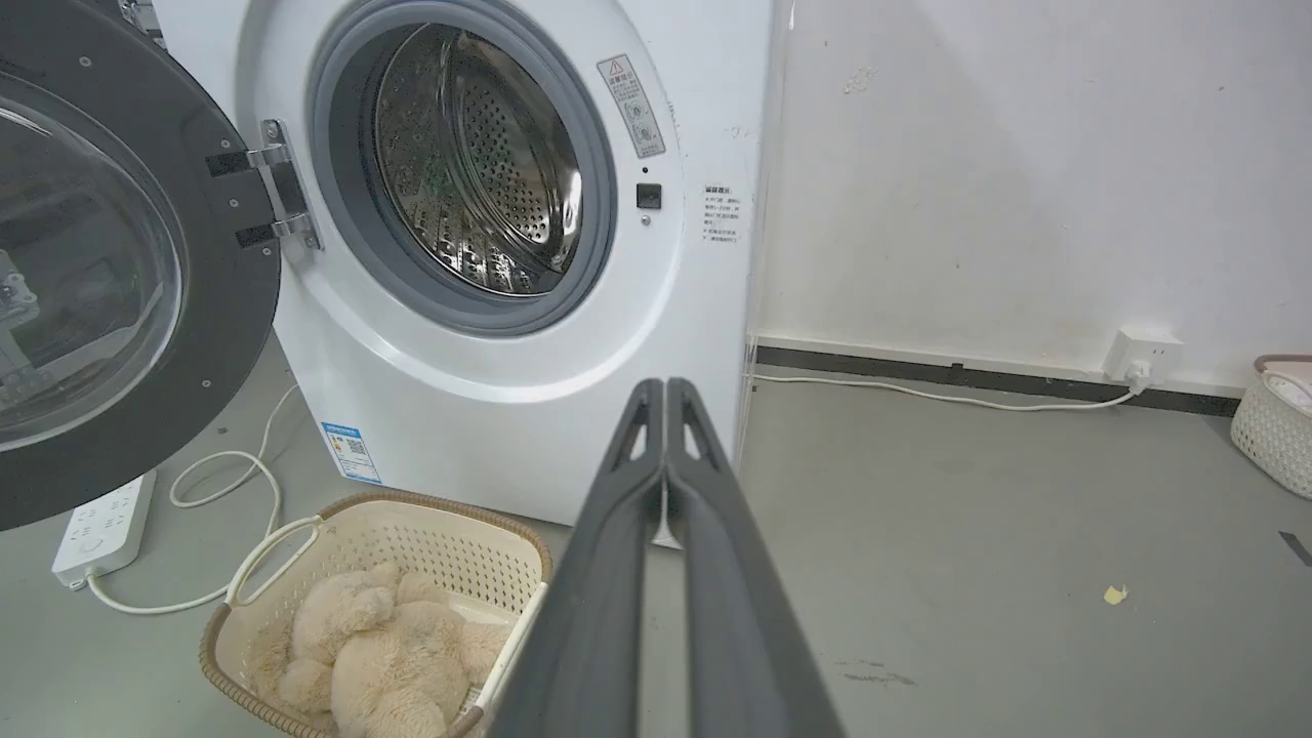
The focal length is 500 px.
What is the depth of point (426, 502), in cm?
57.4
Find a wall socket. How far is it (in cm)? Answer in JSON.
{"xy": [1145, 344], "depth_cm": 83.9}
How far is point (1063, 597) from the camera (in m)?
0.612
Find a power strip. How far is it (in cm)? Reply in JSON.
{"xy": [107, 524], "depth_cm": 71.0}
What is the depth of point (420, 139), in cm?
63.9
